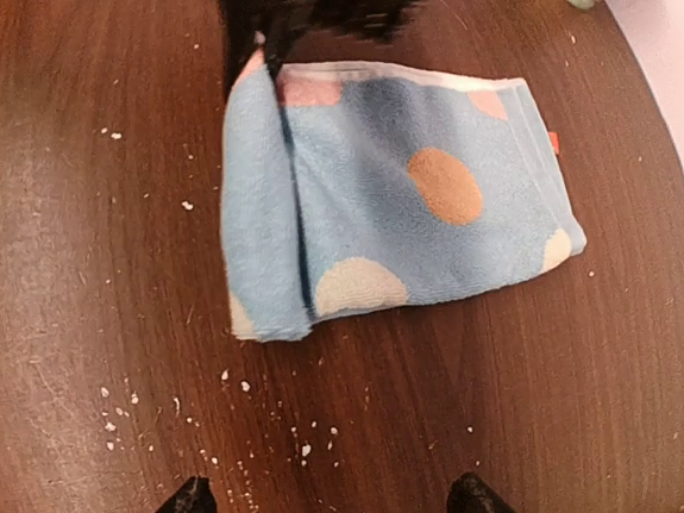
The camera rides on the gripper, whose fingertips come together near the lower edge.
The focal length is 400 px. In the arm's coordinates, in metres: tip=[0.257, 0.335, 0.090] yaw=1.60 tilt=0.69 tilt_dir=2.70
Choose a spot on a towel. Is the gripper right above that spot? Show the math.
Towel: at (386, 186)
Going straight down, the gripper lands at: (269, 440)
Offset right in the image ≈ 0.049 m
Offset up in the image ≈ 0.113 m
Image right, in the arm's axes = (cos(yaw), sin(yaw)) = (cos(1.60), sin(1.60)) = (-0.029, 1.000)
Image up, in the arm's axes = (-sin(yaw), cos(yaw)) = (-1.000, -0.029)
Move = offset right × image right + offset up × image up = 0.049 × (-0.029, 1.000) + 0.113 × (-1.000, -0.029) = (-0.114, 0.046) m
Target = tip + move = (0.257, 0.335) + (-0.114, 0.046) = (0.143, 0.381) m
Length of the move = √((-0.114)² + 0.046²) = 0.123 m
Lined up (within 0.02 m)? 0.123 ≥ 0.02, so no
